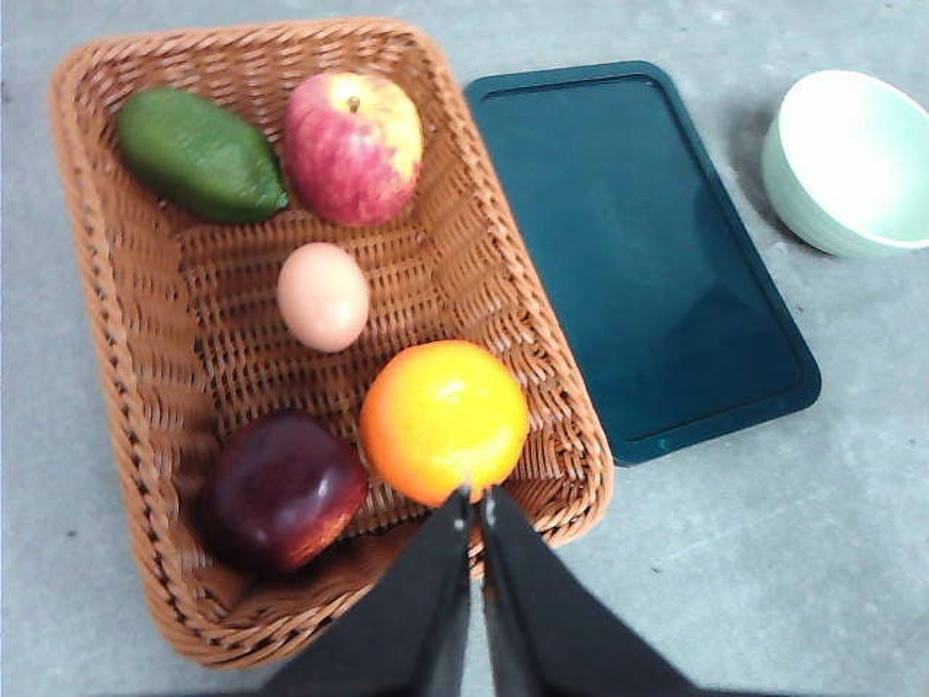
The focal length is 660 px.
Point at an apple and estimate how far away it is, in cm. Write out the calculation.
Position in the image: (353, 131)
Opposite edges: (353, 73), (353, 225)
Size in pixels = 225 - 73 = 152 px
Physical size ≈ 7.6 cm
Distance = focal length × physical size / size in pixels = 660 × 7.6 / 152 = 33.0 cm
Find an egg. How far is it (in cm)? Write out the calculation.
Position in the image: (324, 294)
Opposite edges: (323, 243), (323, 350)
Size in pixels = 350 - 243 = 107 px
Physical size ≈ 5.5 cm
Distance = focal length × physical size / size in pixels = 660 × 5.5 / 107 = 33.9 cm
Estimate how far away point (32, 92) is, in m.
0.375
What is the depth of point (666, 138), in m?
0.470
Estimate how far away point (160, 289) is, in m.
0.320
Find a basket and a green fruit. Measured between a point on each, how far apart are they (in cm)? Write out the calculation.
Basket: at (198, 355), depth ≈ 32.7 cm
Green fruit: at (198, 153), depth ≈ 31.5 cm
Difference across the image ≈ 9.6 cm
Depth difference = 32.7 - 31.5 = 1.2 cm
Distance = √(difference across the image² + depth difference²) = √(9.6² + 1.2²) = 9.7 cm
